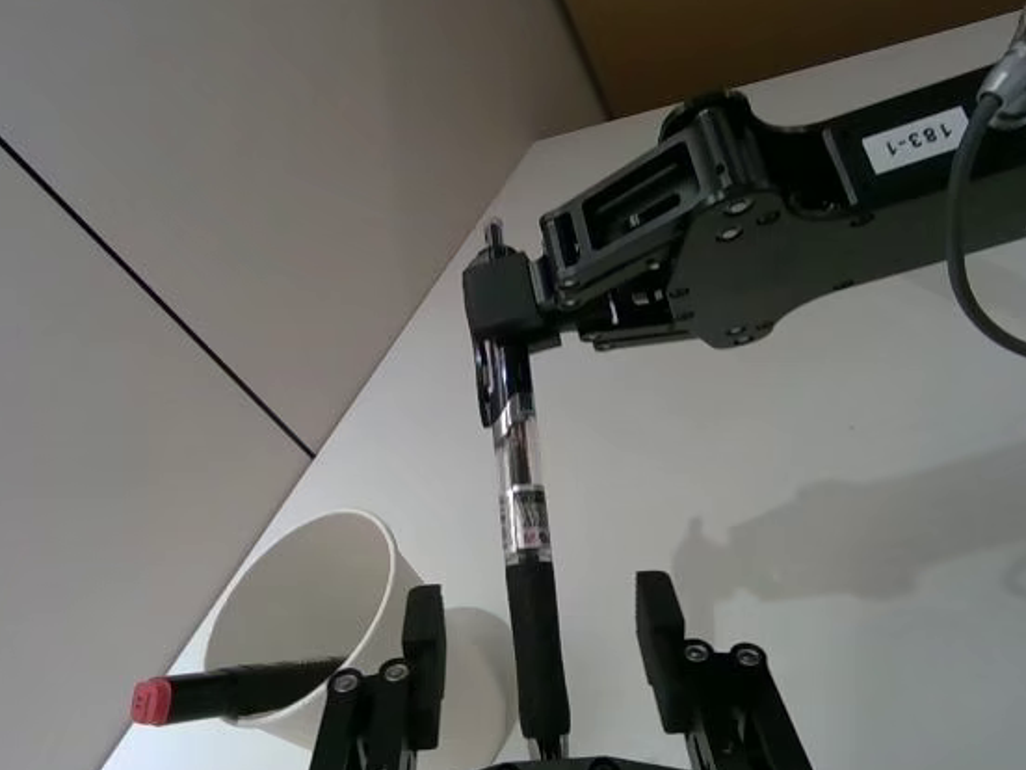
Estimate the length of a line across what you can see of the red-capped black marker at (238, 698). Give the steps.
Actual size ≈ 1.7 cm
Edges: (235, 666), (241, 716)
Size in the image = √((241 − 235)² + (716 − 666)²) = 50 px
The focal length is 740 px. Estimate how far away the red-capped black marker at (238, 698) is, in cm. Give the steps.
Distance from the camera = focal length × actual size / size in the image = 740 × 1.7 / 50 = 25.2 cm
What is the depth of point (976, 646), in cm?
26.2
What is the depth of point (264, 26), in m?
0.52
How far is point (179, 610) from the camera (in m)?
0.47
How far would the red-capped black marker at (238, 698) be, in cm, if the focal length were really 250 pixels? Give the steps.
Distance from the camera = focal length × actual size / size in the image = 250 × 1.7 / 50 = 8.5 cm
